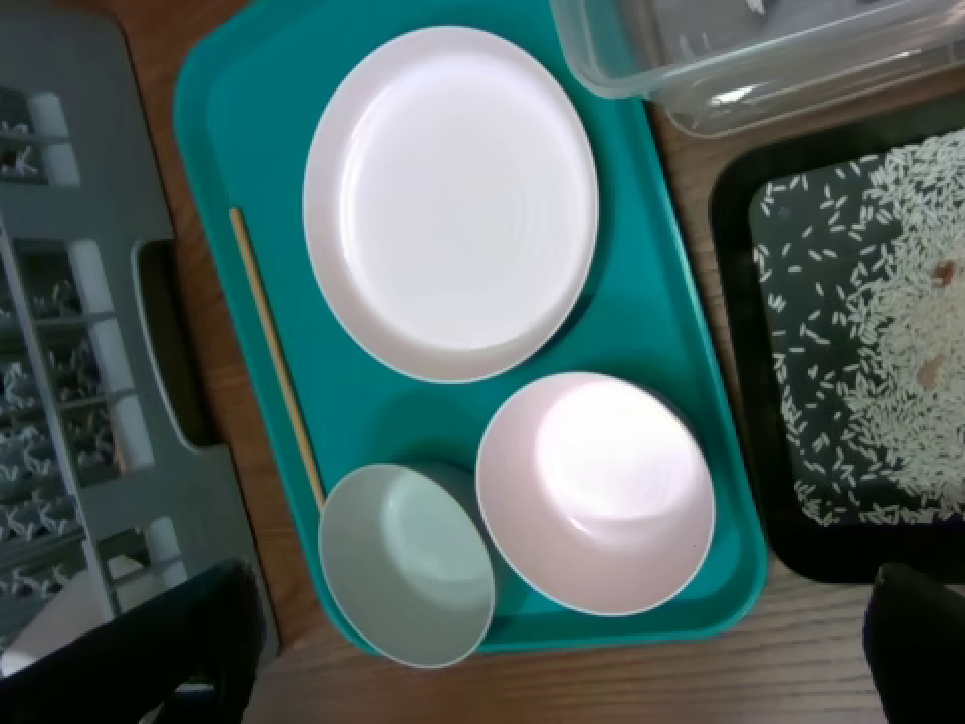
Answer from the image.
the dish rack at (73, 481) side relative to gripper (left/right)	left
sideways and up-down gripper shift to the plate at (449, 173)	left 2.5 inches, up 0.6 inches
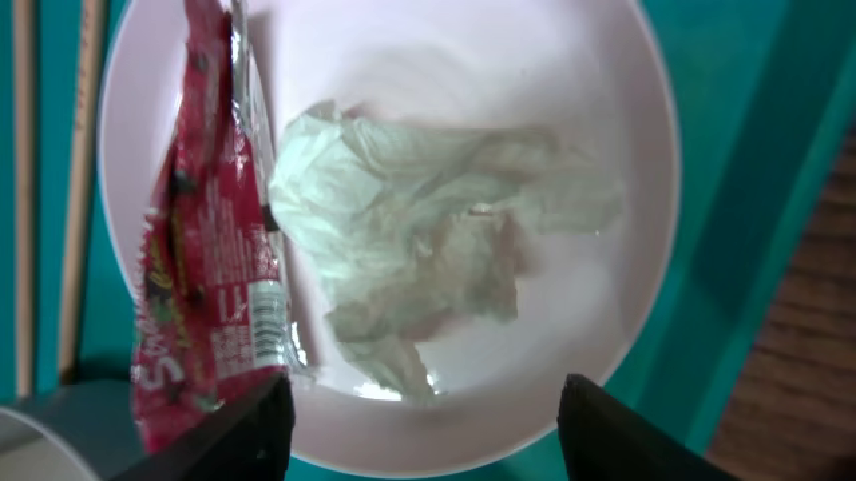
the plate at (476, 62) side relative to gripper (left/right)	right
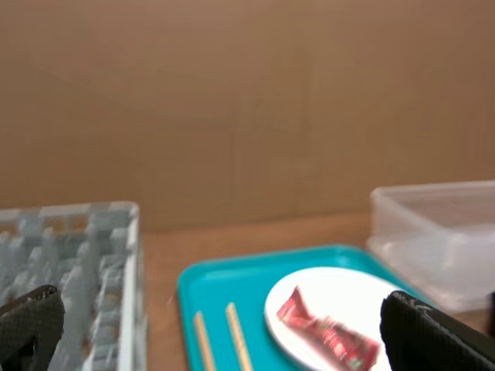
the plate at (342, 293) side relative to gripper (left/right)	right
